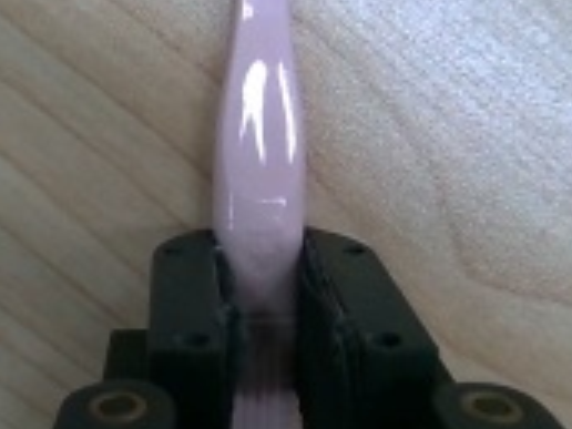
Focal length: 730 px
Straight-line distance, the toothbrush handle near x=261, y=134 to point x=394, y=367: 3.3 cm.
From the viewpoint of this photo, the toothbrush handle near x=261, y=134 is 8.9 cm away.
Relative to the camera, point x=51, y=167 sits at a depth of 10.5 cm.
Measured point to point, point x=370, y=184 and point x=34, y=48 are 5.3 cm apart.
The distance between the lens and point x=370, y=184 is 11.0 cm.
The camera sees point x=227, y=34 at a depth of 10.1 cm.
